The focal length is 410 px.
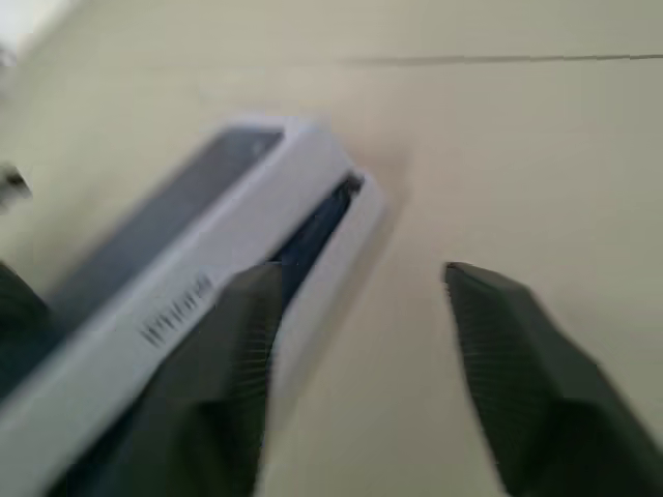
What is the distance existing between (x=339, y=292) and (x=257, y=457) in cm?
9.9

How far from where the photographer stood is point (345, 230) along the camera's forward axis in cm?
16.8

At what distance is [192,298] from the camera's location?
0.130 m

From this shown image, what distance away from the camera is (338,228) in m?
0.165

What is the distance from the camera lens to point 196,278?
0.431ft

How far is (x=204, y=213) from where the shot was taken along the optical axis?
143 millimetres

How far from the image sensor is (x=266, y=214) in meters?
0.148

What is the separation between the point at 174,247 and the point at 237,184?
33 mm

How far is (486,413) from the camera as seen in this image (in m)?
0.079

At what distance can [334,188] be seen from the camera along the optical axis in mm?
166

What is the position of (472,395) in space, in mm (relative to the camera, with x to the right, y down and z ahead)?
(31, 31, 86)

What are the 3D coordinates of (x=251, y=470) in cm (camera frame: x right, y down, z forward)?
(-1.3, 3.8, 6.9)

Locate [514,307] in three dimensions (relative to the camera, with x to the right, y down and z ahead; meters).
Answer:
(0.033, 0.010, 0.072)

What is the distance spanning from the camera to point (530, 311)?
7.2 cm

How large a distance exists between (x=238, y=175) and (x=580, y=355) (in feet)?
0.404
